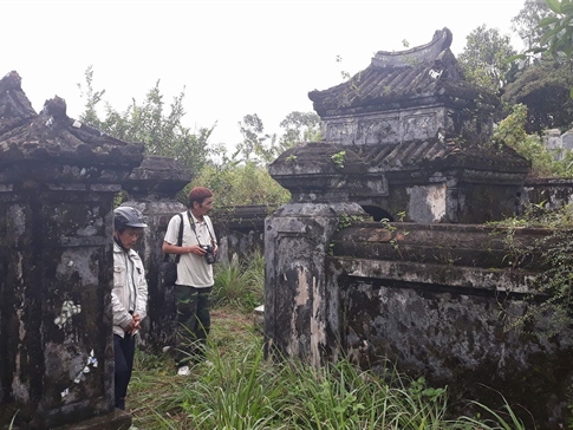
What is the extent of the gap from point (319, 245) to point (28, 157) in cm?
209

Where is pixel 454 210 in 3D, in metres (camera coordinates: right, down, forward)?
(2.03, -0.05, 7.00)

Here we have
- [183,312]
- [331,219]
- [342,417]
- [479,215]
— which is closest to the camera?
[342,417]

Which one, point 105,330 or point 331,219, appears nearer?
point 105,330

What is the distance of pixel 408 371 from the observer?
3.84 m

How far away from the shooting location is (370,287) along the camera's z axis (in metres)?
4.08

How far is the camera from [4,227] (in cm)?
331

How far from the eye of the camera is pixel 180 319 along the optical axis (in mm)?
5531

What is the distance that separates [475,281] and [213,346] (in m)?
1.93

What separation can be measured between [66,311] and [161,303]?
2.73 m

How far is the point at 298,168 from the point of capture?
467 centimetres

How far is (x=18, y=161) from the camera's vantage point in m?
3.16

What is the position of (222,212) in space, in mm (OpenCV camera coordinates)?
(-1126, -52, 10445)

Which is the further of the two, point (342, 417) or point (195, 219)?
point (195, 219)

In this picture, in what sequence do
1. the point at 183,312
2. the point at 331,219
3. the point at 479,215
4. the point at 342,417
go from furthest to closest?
1. the point at 479,215
2. the point at 183,312
3. the point at 331,219
4. the point at 342,417

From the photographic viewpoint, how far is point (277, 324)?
4.62m

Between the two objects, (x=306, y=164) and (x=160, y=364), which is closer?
(x=306, y=164)

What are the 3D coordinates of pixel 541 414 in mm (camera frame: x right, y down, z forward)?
(1427, 1114, 3218)

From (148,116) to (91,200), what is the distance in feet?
30.5

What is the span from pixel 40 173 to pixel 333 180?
2198 millimetres

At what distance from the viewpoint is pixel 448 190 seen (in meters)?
7.05

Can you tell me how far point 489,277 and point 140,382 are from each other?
2934 millimetres

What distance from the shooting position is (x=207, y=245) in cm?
564
